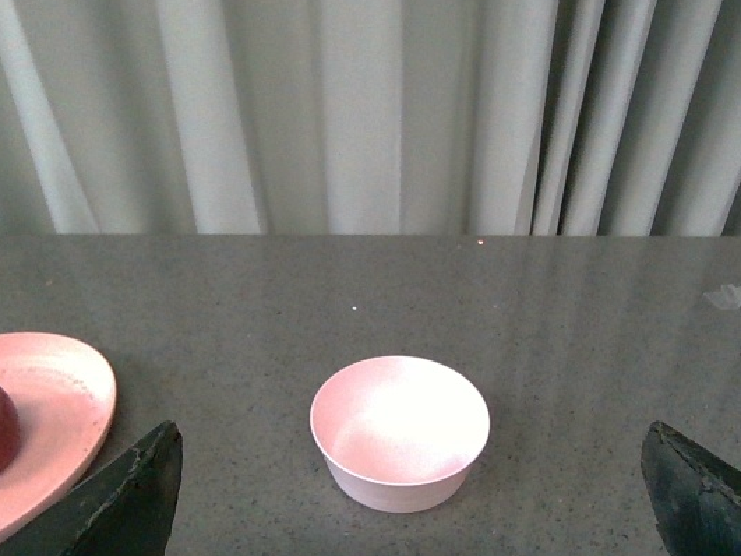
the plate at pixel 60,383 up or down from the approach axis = down
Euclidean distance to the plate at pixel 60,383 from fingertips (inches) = 18
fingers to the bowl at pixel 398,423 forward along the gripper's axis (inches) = 10
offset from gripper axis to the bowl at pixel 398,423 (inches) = right: 1; down: 9
